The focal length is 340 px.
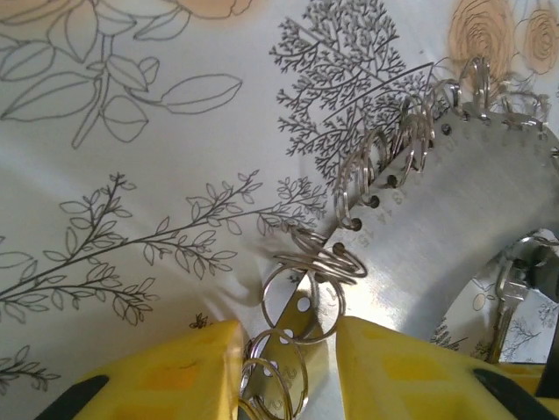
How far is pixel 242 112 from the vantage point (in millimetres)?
88

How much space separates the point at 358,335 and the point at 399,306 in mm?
53

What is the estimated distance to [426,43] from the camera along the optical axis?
114 mm

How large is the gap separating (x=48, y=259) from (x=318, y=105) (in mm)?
77

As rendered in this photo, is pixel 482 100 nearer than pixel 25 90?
No

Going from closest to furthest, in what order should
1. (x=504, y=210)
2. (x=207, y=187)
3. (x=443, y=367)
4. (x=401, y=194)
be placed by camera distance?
1. (x=443, y=367)
2. (x=207, y=187)
3. (x=401, y=194)
4. (x=504, y=210)

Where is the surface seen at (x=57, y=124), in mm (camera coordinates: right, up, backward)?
(-46, 18, -70)

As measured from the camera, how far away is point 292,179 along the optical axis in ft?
0.318

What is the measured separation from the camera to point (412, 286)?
0.125 m

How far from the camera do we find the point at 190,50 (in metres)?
0.080

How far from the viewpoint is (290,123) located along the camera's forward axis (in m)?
0.094

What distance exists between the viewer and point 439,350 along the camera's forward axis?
7.1 cm

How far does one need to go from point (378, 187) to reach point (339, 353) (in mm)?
53

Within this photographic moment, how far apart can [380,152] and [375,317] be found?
5.6 cm

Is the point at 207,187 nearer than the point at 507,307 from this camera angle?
Yes

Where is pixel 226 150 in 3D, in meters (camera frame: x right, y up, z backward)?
(-0.013, 0.015, -0.087)

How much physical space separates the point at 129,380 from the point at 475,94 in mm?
144

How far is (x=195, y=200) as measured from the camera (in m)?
0.085

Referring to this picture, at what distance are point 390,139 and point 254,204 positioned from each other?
0.052 metres

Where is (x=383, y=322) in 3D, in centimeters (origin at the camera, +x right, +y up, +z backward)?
(3.7, -4.0, -12.0)

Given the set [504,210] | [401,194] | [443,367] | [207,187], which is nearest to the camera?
[443,367]

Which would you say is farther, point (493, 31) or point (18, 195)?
point (493, 31)

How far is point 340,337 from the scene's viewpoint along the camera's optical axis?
0.087 m
